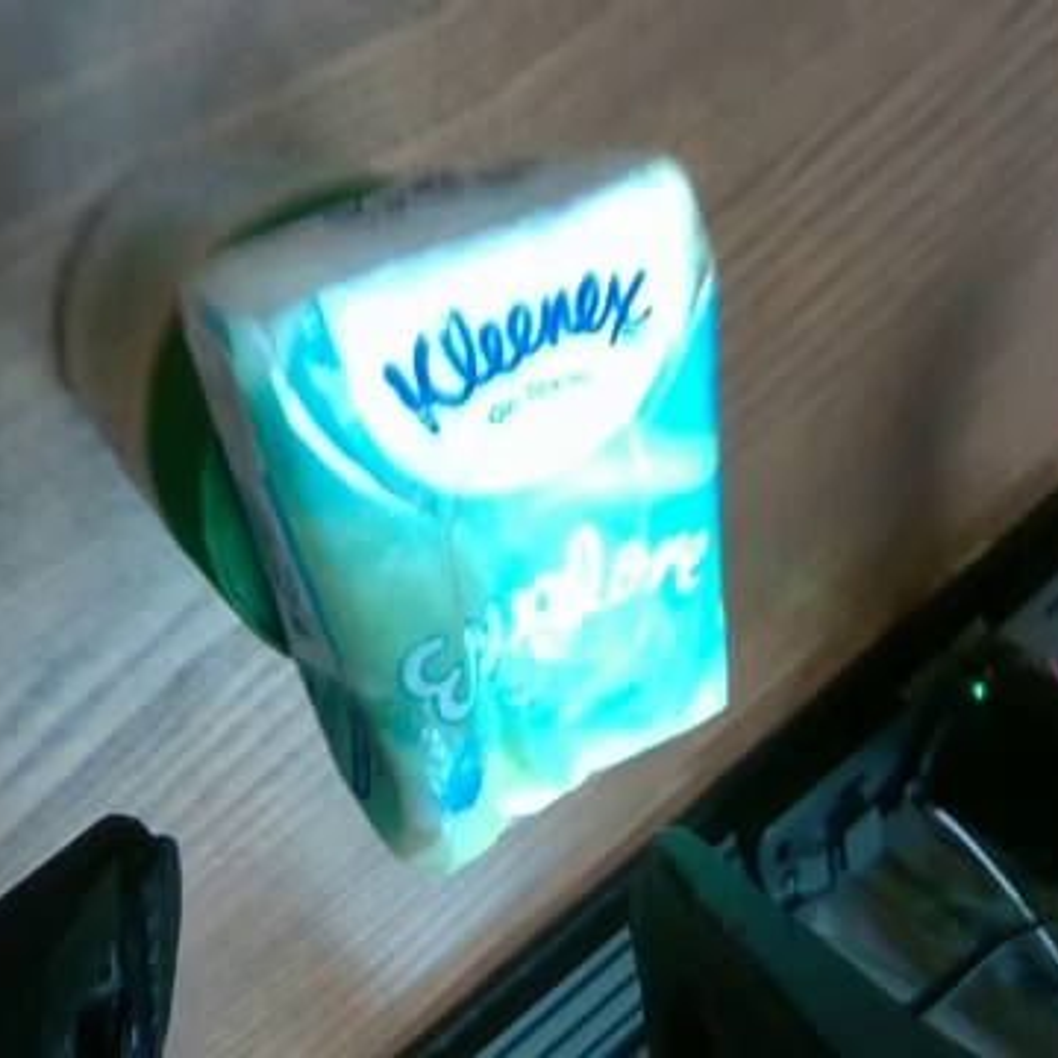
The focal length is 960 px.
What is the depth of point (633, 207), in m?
0.090
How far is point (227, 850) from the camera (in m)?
0.247
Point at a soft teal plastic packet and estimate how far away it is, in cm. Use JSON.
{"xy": [448, 336], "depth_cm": 8.5}
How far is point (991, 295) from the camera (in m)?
0.311
